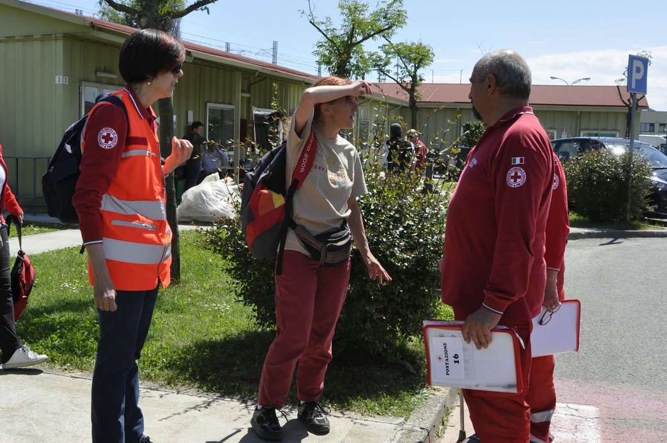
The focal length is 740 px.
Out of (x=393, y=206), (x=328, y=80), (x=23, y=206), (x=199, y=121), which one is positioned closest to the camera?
(x=328, y=80)

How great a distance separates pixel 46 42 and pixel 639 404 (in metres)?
12.4

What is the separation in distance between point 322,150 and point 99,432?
1816 millimetres

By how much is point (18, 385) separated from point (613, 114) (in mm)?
37072

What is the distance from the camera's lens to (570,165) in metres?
16.3

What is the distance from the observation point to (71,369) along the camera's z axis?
5126mm

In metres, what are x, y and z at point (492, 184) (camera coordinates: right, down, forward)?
(0.68, -0.16, 3.27)

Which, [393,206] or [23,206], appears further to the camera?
[23,206]

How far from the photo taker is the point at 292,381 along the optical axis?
5.04 metres

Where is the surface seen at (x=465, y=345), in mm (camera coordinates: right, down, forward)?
(572, 541, 3281)

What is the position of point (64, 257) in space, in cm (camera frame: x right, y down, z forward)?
(-351, 47, 947)

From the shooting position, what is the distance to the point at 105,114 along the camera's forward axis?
3141 millimetres

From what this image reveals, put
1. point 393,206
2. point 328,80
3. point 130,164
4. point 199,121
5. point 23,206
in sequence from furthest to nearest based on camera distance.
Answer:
1. point 199,121
2. point 23,206
3. point 393,206
4. point 328,80
5. point 130,164

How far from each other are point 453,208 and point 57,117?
1209cm

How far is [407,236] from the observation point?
515cm

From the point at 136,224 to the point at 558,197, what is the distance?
2.06 metres

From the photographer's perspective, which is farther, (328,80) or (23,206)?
(23,206)

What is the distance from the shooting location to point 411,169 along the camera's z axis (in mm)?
5669

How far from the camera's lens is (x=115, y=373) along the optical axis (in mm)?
3259

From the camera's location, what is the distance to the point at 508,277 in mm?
3134

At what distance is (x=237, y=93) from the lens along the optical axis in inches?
774

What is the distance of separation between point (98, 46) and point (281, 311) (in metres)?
12.3
